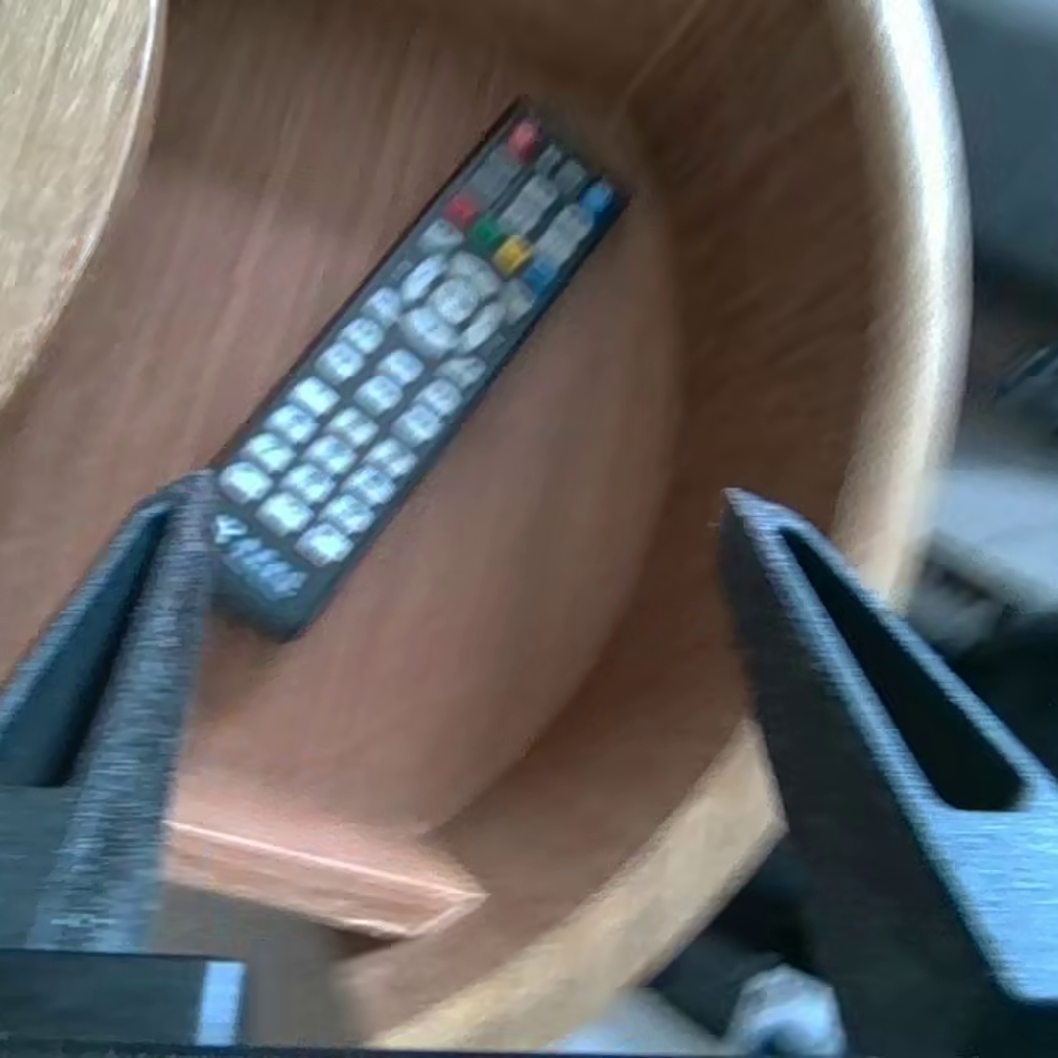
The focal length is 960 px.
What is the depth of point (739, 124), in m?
0.275
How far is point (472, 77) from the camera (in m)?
0.310
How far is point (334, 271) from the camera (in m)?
0.303
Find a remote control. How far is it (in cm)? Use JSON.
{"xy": [328, 457], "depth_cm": 27.7}
